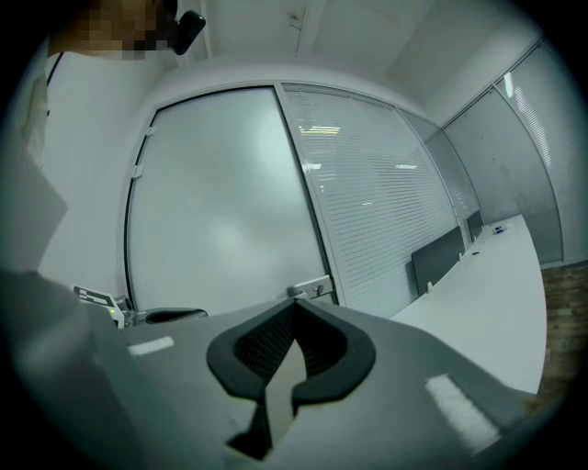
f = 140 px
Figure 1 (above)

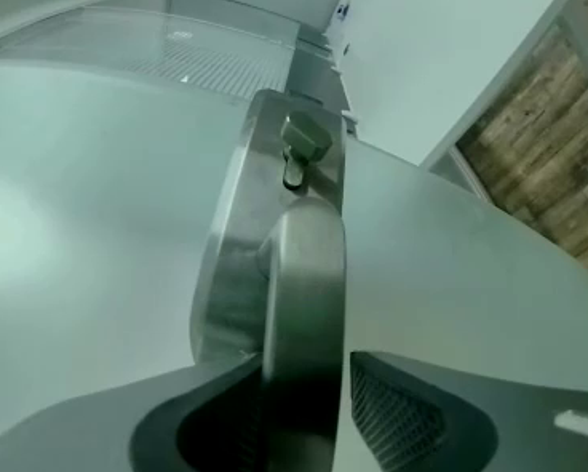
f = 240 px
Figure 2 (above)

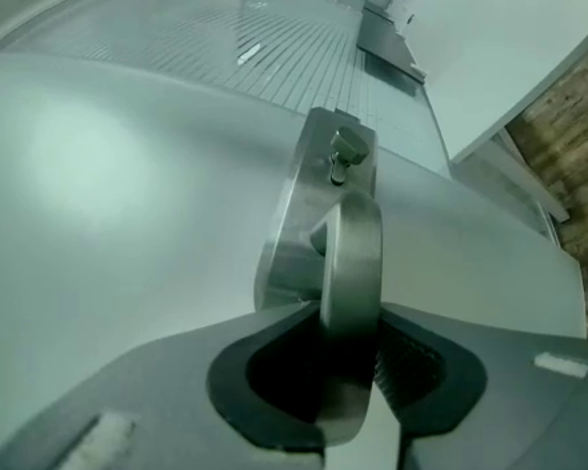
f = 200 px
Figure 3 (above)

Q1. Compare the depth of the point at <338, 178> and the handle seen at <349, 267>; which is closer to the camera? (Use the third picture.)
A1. handle seen at <349, 267>

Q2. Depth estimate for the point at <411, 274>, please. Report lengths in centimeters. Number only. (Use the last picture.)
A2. 25.2

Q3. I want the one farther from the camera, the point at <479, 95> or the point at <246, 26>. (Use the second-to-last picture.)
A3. point at <246, 26>

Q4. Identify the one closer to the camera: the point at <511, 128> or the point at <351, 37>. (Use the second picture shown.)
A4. point at <511, 128>

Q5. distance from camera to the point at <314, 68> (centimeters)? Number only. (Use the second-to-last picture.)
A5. 91.5

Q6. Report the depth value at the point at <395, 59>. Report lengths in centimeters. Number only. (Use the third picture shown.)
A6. 40.6

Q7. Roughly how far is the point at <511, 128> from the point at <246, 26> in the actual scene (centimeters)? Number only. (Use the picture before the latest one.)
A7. 150.7

